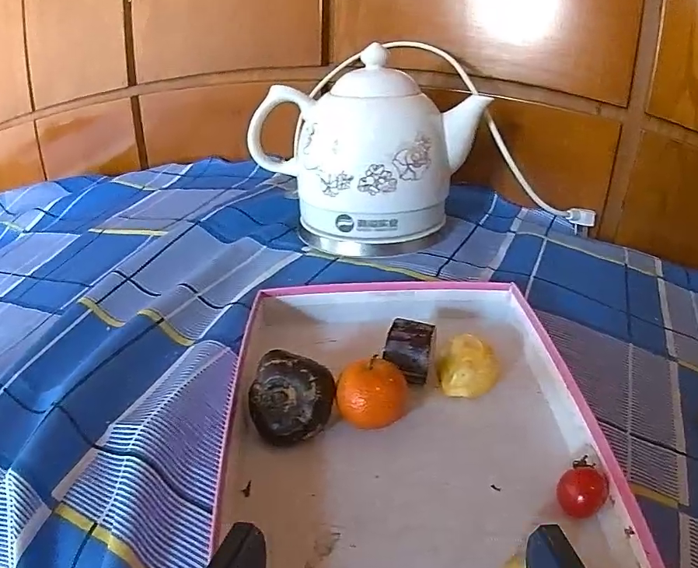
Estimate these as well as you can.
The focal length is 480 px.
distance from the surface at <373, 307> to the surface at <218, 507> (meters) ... 0.197
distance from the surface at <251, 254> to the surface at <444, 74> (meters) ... 0.325
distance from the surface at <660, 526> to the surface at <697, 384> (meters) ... 0.160
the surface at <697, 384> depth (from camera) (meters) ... 0.296
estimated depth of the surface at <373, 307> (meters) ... 0.348
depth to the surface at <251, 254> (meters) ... 0.458
